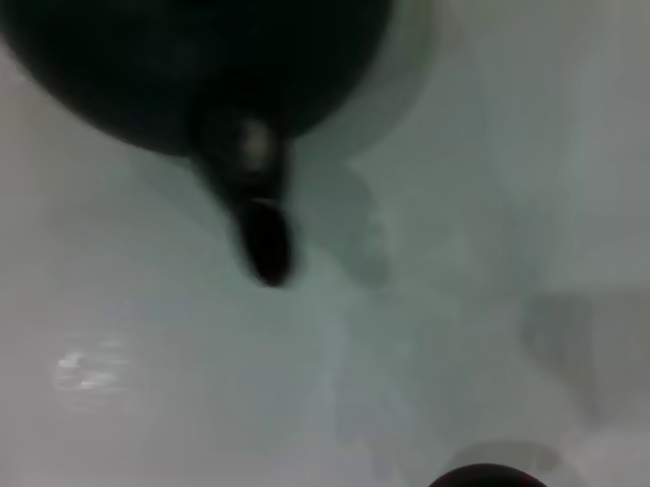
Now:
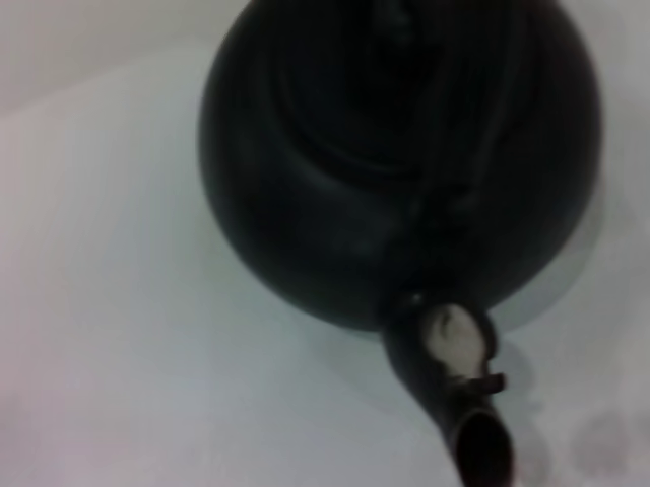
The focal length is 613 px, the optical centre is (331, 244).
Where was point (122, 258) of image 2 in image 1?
out of view
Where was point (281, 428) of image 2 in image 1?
[110, 265]
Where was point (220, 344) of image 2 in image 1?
[40, 188]
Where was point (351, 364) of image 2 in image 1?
[180, 199]
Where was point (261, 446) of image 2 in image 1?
[90, 284]
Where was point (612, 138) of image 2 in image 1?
out of view
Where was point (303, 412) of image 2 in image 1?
[131, 248]
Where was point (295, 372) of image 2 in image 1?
[121, 211]
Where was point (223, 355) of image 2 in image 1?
[44, 199]
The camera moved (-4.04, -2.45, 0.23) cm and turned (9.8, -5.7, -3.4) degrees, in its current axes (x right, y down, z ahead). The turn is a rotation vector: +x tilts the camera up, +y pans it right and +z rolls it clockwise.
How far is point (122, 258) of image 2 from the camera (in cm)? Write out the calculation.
Same point in image 1: out of view, so can't triangulate
Estimated depth: about 24.6 cm
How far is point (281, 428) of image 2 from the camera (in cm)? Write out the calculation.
Same point in image 1: (110, 265)
Lens distortion: small
Without the rotation = (110, 265) rotated by (-9.8, 5.7, 3.4) degrees = (169, 358)
Disparity in x = 169 - 281 = -112 px
Pixels from centre = 169 - 331 = -162 px
Depth = (focal length * move right - pixels from centre * move ahead) / disparity = (613 * (-4.04) - (-162) * 0.23) / (-112) = (-2476.52 - (-37.26)) / (-112) = -2439.26 / (-112) = 21.8 cm
